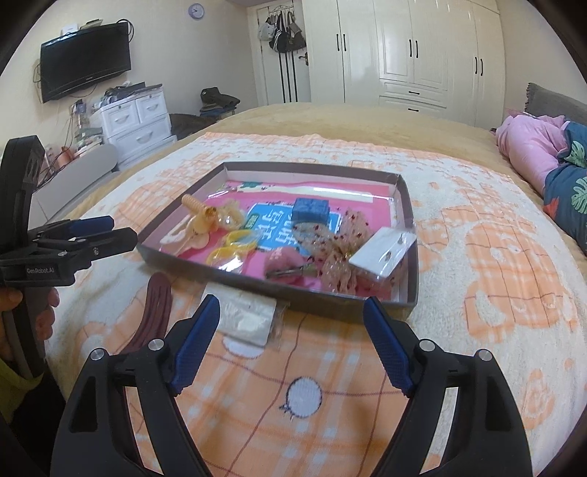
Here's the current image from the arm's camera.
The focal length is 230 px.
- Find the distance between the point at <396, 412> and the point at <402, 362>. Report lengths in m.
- 0.090m
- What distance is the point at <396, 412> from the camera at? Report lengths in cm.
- 10.7cm
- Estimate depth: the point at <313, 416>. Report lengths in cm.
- 11.6cm
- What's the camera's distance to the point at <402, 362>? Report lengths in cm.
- 6.5cm
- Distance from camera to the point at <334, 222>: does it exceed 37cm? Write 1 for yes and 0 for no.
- 0
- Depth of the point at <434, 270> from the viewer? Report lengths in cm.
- 20.0cm
